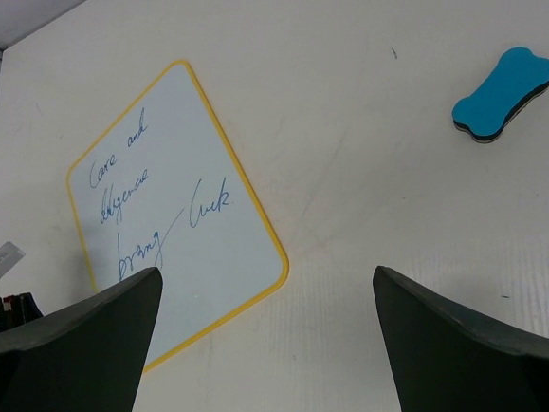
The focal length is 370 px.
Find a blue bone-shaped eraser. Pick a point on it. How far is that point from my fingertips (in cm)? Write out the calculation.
Where the fingertips would meet: pixel (262, 275), depth: about 14.9 cm
Blue bone-shaped eraser: pixel (503, 95), depth: about 28.5 cm
Forward = object depth - fingertip depth = 28.5 - 14.9 = 13.6 cm
Right of the fingertips: about 18.7 cm
Down from the fingertips: about -12.5 cm
Straight-line distance = sqrt(forward^2 + right^2 + down^2) = sqrt(13.6^2 + 18.7^2 + (-12.5)^2) = 26.3 cm
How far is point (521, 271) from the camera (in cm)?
27.5
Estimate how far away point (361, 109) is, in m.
0.361
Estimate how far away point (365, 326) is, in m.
0.326
